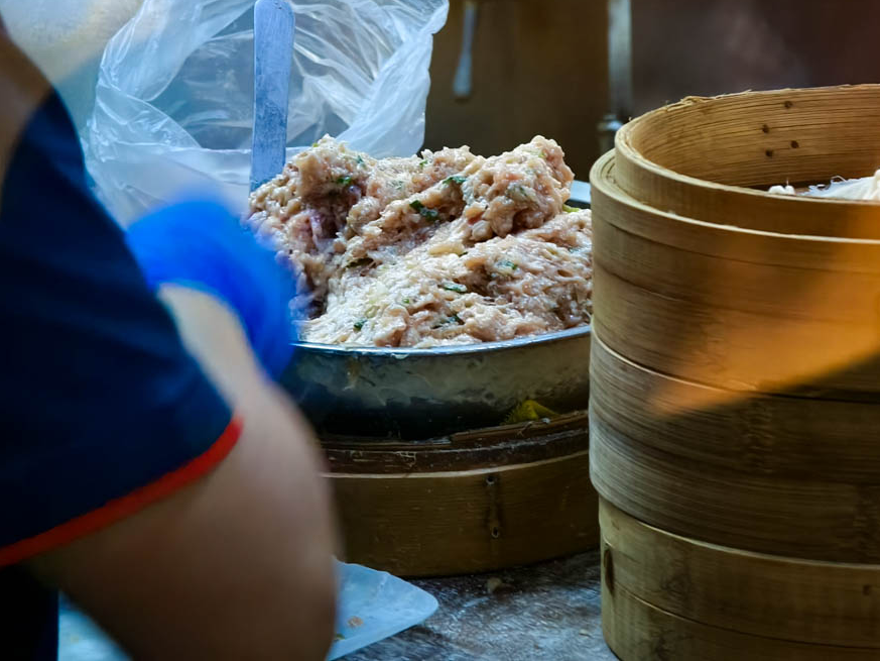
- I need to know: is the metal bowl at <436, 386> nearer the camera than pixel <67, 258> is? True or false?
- False.
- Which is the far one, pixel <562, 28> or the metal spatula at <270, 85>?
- Pixel <562, 28>.
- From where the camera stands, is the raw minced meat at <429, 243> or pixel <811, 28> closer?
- The raw minced meat at <429, 243>.
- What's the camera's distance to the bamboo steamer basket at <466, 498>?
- 1.323 metres.
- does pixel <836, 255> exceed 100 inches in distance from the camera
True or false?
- False.
